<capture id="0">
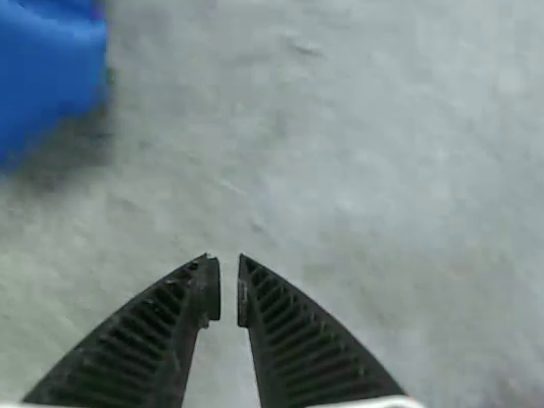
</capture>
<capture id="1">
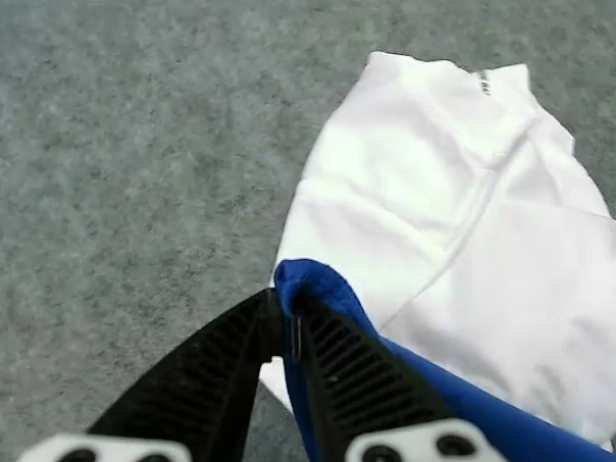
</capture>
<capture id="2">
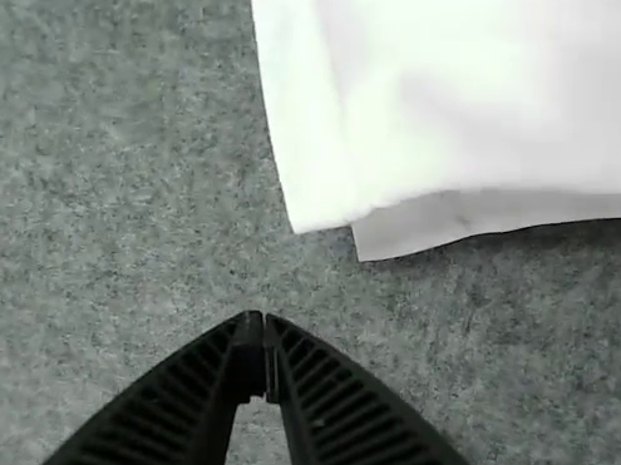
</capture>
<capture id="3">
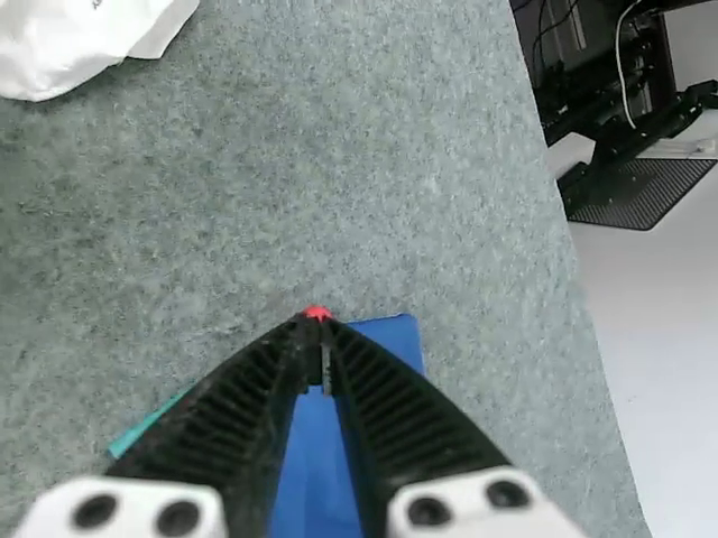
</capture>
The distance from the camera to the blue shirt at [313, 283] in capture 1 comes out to 0.134 metres.
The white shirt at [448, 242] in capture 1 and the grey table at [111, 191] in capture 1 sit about 0.162 metres from each other.
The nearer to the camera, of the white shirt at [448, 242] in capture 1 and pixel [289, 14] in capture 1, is the white shirt at [448, 242] in capture 1.
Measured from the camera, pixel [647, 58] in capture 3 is 1.406 metres away.
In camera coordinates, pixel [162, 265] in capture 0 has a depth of 0.215 metres.
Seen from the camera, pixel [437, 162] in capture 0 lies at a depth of 0.213 metres.
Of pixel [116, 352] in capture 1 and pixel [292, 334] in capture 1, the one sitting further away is pixel [116, 352] in capture 1.
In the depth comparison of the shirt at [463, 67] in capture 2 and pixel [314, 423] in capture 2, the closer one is pixel [314, 423] in capture 2.
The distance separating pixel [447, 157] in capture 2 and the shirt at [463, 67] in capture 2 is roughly 0.023 metres.
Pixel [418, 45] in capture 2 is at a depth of 0.149 metres.
